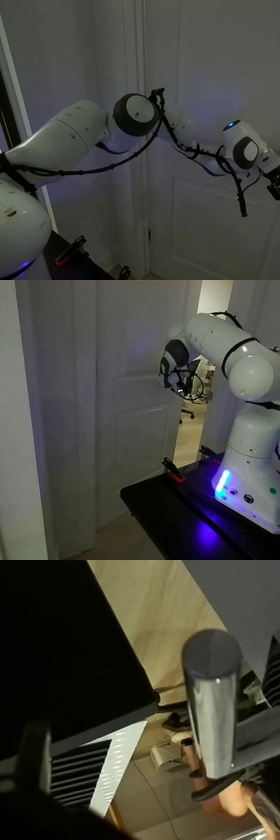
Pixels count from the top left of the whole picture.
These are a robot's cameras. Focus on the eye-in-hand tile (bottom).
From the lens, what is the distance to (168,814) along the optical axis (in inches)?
114.33

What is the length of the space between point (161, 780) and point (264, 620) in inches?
109.61

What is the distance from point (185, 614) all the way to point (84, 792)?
1124mm

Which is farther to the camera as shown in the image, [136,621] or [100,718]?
[136,621]

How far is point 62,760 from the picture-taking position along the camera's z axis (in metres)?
0.691

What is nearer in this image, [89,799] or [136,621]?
[89,799]

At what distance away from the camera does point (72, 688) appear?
2.133ft

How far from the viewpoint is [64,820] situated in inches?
3.71

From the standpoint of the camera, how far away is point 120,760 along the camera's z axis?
2.644 ft

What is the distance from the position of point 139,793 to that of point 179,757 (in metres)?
0.321

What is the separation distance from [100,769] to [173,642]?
48.85 inches

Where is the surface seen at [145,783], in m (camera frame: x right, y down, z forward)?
(0.027, 0.506, 2.957)

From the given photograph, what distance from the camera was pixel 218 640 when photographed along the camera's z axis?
14.7cm

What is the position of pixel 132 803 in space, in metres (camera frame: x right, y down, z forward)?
(-0.052, 0.612, 2.890)

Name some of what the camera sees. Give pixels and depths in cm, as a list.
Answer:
- handle (213, 716): 15.7 cm
- person (232, 802): 244.4 cm

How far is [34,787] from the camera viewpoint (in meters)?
0.115

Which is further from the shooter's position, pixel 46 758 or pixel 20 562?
pixel 20 562

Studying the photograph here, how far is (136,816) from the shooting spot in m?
2.861
